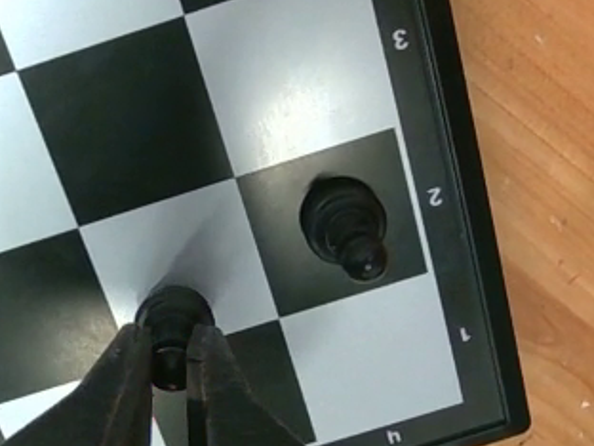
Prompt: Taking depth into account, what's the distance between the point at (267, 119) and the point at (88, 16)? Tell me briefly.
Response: Straight line: 3.7 centimeters.

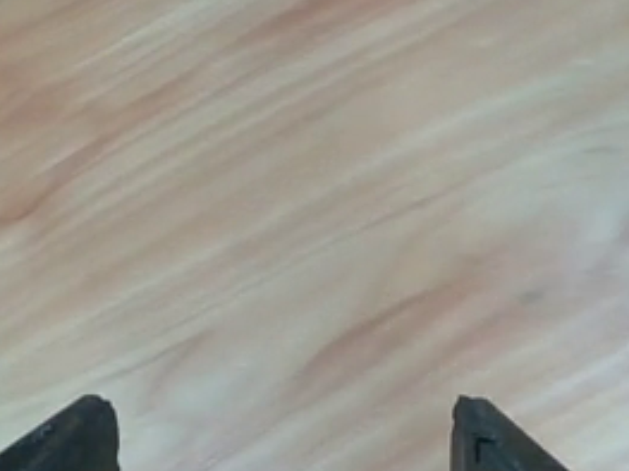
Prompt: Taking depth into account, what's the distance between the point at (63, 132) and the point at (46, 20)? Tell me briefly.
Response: Straight line: 3.5 centimeters.

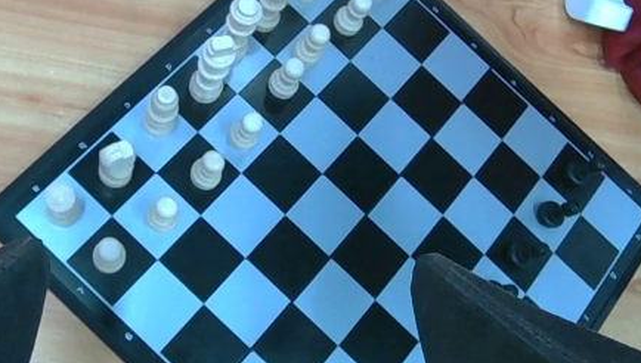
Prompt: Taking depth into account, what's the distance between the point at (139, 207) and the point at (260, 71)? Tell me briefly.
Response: Straight line: 10.1 centimeters.

